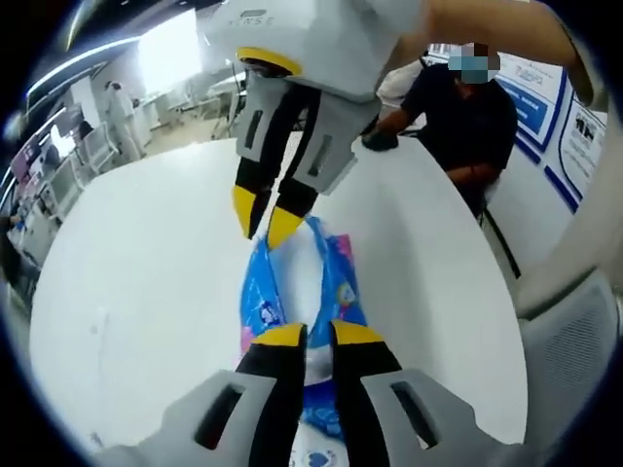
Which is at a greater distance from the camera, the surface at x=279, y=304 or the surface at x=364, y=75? The surface at x=279, y=304 is deeper.
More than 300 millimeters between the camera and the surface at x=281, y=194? No.
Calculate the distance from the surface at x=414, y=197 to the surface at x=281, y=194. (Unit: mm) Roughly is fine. I get 241 millimeters.
